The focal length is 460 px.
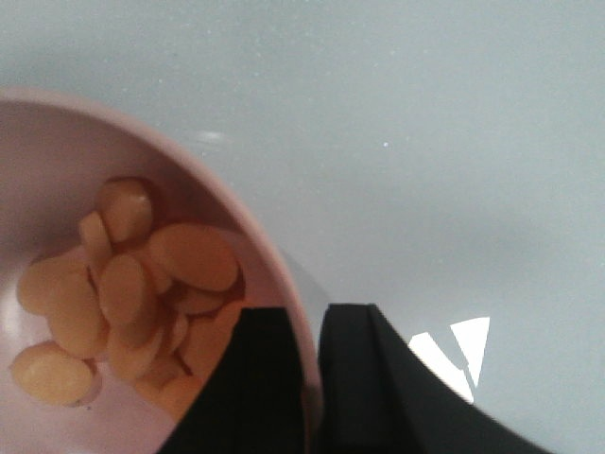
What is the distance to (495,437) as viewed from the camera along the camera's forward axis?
67 mm

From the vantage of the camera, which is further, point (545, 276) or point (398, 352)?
point (545, 276)

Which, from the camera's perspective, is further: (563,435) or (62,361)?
(563,435)

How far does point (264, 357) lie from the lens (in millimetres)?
92

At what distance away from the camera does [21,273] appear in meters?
0.140

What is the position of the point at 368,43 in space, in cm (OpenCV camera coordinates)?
(2.1, -5.9, 15.7)

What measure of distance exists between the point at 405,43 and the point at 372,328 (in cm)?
10.2

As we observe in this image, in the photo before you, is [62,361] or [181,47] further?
[181,47]

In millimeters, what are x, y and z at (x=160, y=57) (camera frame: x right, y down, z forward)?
(-51, -56, 163)

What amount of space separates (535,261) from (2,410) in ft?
0.568

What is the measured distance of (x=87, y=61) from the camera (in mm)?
166

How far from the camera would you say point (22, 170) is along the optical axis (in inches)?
4.79

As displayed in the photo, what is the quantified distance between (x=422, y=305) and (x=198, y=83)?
110 millimetres

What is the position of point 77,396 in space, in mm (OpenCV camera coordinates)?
(-69, 54, 140)

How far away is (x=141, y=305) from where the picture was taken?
0.443ft

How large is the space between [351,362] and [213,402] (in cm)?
2.7

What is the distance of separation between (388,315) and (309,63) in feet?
0.301

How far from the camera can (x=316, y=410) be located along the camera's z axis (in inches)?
3.31

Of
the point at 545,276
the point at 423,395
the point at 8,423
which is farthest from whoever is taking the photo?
the point at 545,276

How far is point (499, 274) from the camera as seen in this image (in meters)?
0.160

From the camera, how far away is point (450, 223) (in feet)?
0.523

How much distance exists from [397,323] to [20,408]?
0.121 meters

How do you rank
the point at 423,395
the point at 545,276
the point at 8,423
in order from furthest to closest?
the point at 545,276, the point at 8,423, the point at 423,395
